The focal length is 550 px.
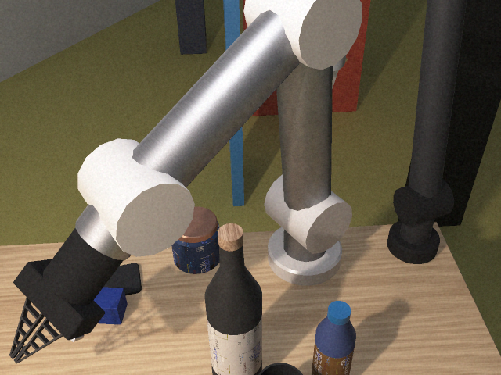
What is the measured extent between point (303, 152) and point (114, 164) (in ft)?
0.95

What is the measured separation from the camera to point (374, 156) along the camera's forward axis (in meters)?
2.52

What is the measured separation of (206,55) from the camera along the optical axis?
3341mm

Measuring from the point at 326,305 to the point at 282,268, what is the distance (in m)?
0.10

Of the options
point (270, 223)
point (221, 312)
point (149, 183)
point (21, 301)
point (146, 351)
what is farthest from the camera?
point (270, 223)

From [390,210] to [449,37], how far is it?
4.930 feet

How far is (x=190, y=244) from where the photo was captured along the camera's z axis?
3.098 feet

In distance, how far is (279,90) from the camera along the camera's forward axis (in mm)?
760

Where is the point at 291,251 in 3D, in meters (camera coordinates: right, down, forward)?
(0.073, 0.114, 0.968)

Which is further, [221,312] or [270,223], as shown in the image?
[270,223]

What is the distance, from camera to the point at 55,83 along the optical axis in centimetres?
308.3

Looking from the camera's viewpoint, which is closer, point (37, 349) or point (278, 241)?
point (37, 349)

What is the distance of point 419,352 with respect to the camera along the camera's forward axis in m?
0.86

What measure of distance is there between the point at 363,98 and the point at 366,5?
1.901ft

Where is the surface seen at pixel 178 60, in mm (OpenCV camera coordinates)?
(-435, -765, 3289)

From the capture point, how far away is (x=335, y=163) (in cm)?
247.7

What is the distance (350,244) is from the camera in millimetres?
1050
